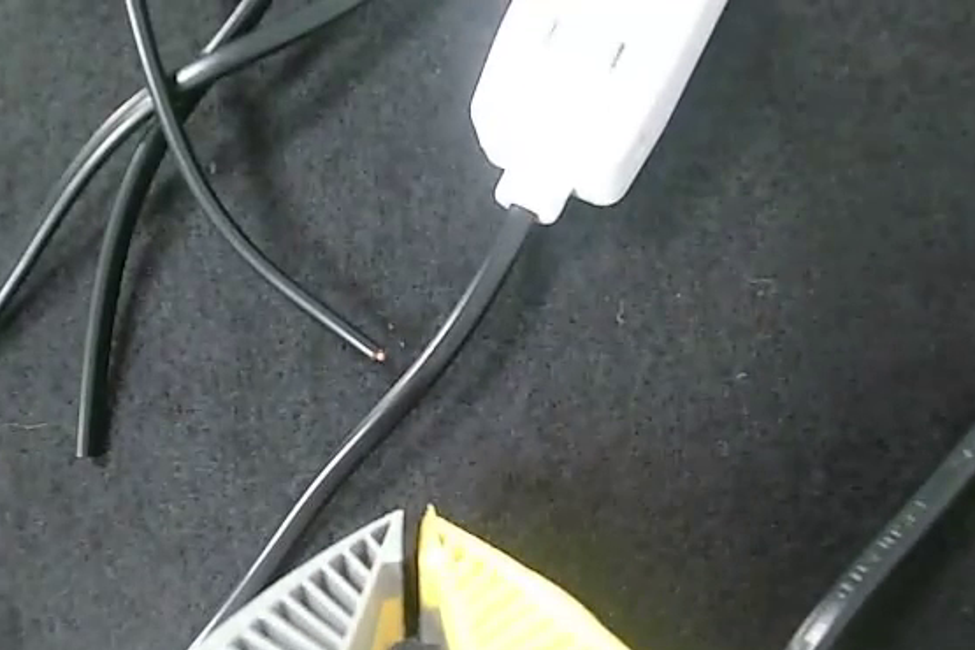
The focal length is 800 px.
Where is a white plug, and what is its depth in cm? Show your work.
Pixel: (584, 78)
Opposite edges: (492, 44), (664, 128)
Apparent size = √((664 − 492)² + (128 − 44)²) = 191 px
Actual size ≈ 3.2 cm
Distance = focal length × actual size / apparent size = 800 × 3.2 / 191 = 13.4 cm
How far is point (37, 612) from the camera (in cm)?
15.6
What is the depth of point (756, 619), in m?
0.129
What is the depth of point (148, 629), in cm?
15.1
